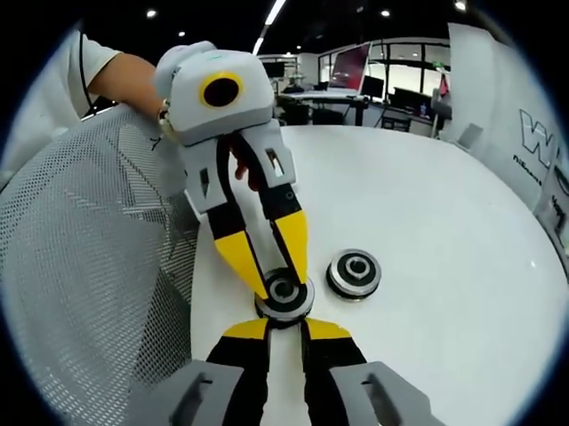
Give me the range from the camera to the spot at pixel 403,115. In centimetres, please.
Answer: 155.9 centimetres
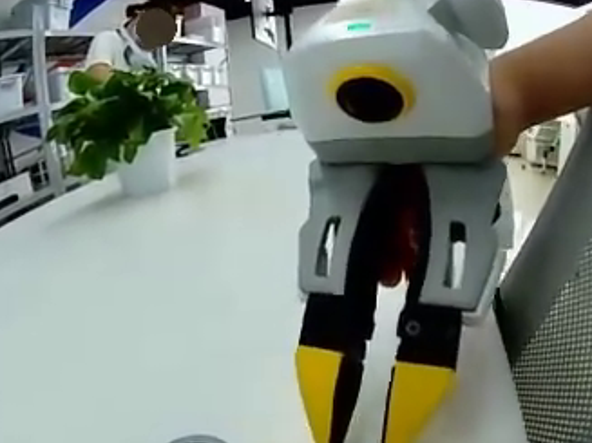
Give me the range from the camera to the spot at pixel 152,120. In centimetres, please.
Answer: 73.1 centimetres
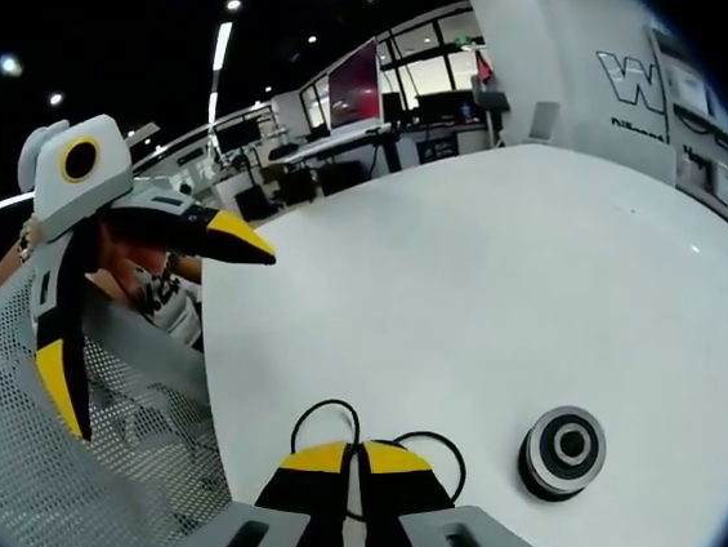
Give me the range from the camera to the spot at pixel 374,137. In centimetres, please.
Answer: 56.4 centimetres
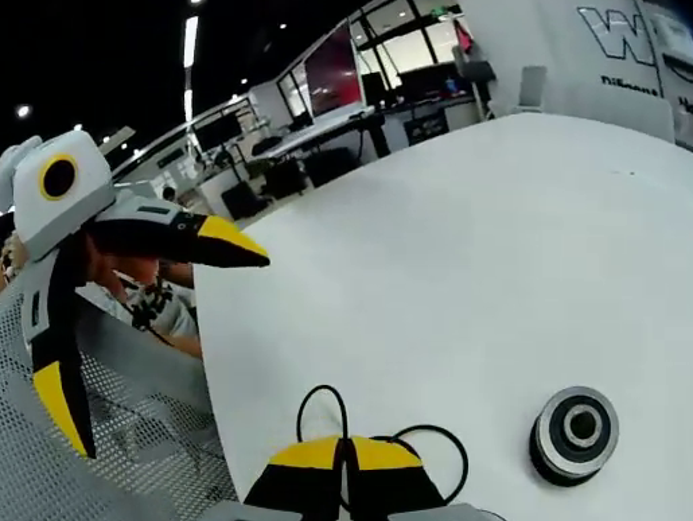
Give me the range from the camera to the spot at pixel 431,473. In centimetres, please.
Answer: 9.8 centimetres
